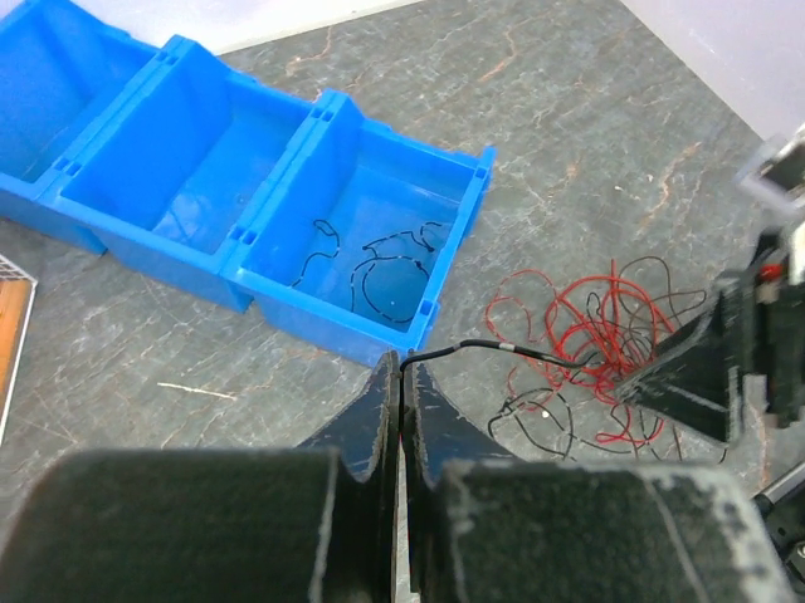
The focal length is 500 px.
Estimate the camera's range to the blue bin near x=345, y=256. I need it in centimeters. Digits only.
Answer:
48.8
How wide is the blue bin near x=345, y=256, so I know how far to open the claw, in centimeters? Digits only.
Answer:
14.8
